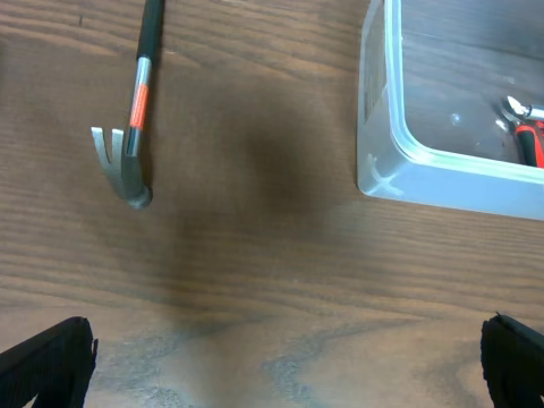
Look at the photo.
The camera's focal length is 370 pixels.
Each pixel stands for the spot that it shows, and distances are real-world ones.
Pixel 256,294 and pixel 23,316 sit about 5.5 in from each other.
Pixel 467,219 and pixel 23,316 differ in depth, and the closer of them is pixel 23,316.
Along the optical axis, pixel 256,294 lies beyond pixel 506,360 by 6.8 in.
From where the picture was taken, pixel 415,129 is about 11.5 in away.
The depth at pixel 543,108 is 11.0 in.
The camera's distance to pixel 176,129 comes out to 10.8 in.
